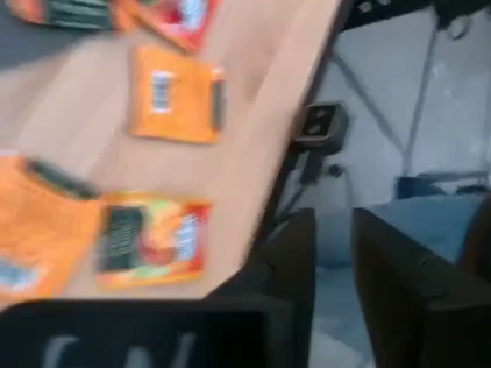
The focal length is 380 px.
[request] How far to go forward till I'm level with the orange sachet at (14, 240) (centimetres)? Digits only.
[reply] 7.7
[request] Estimate the left/right move needed to align the gripper with the orange sachet at (14, 240). Report lengths in centimetres.
[reply] left by 16.5
[request] Where does the orange sachet at (14, 240) lie vertically with respect to the gripper's line of approach, according to the wrist camera (centimetres)?
[reply] down by 5.3
